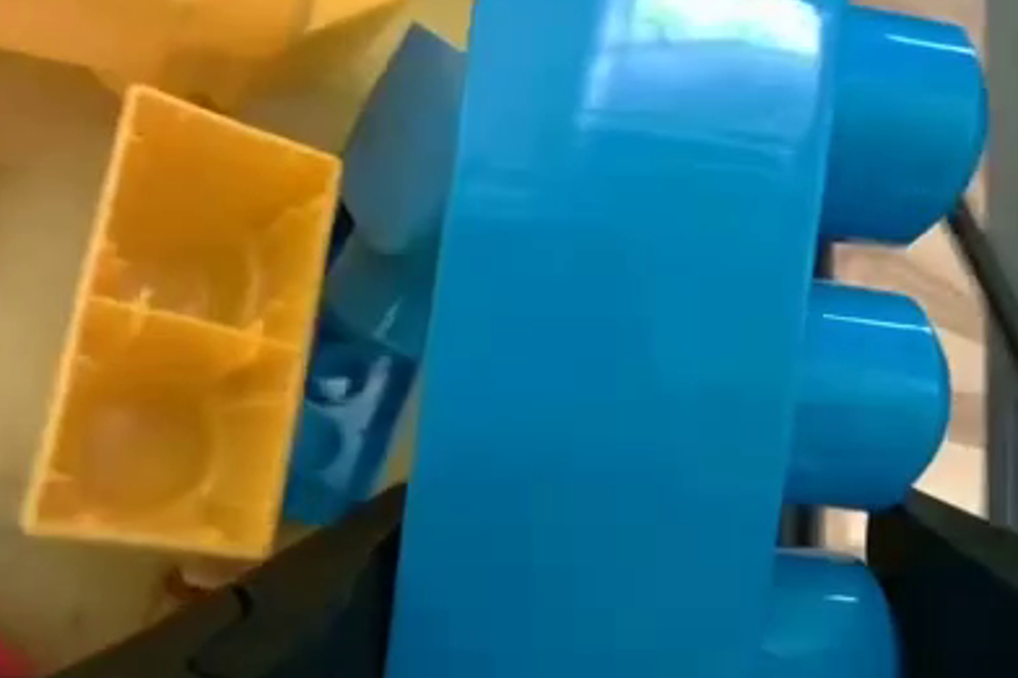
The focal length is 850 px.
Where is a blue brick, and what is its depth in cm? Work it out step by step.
Location: (627, 346)
Endpoints: (426, 352), (792, 400)
Size in the image = sqrt((792 - 426)^2 + (400 - 352)^2) = 369 px
Real size: about 3.5 cm
Distance from the camera = focal length * real size / size in the image = 850 * 3.5 / 369 = 8.1 cm
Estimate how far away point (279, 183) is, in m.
0.135
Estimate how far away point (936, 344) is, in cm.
9.0
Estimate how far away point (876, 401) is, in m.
0.085
